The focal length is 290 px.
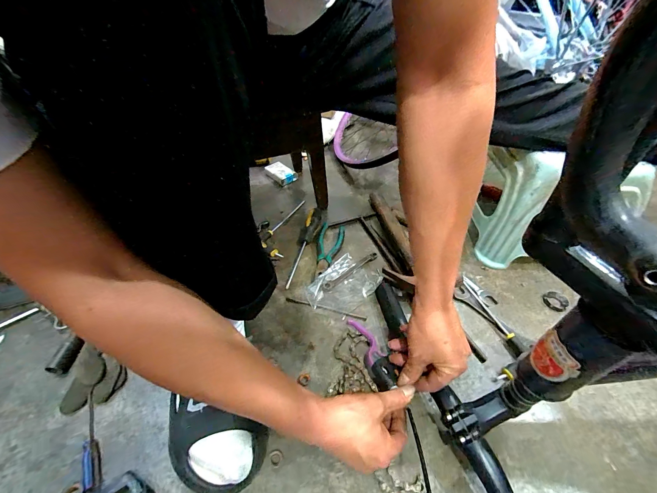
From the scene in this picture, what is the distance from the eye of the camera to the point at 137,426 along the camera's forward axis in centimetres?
39.4

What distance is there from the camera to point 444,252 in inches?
12.24

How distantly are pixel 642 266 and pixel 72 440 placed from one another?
1.959 feet

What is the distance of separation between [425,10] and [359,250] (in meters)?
0.46

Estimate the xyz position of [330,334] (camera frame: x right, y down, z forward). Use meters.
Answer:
(0.003, 0.152, 0.496)

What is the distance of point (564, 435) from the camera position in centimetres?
39.8

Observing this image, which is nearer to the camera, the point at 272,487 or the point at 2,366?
the point at 272,487

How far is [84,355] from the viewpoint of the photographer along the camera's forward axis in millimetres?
445

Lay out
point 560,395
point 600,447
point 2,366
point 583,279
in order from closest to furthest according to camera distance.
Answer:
1. point 583,279
2. point 560,395
3. point 600,447
4. point 2,366

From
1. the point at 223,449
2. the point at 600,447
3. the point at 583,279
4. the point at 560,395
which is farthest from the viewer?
the point at 600,447

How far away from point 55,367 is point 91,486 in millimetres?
188

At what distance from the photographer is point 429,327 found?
342 mm

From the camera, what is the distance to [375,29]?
17.36 inches

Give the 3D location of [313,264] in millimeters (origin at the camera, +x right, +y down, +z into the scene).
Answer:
(-31, 38, 607)

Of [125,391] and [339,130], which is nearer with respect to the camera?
[125,391]

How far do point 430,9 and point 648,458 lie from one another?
0.60m

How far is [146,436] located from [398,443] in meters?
0.33

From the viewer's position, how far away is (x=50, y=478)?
0.35m

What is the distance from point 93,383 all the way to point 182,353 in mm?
317

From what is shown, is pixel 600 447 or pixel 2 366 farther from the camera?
pixel 2 366

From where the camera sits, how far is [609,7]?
0.63m

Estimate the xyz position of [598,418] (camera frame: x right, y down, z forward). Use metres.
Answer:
(0.392, 0.250, 0.415)

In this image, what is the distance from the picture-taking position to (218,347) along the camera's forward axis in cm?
26.1
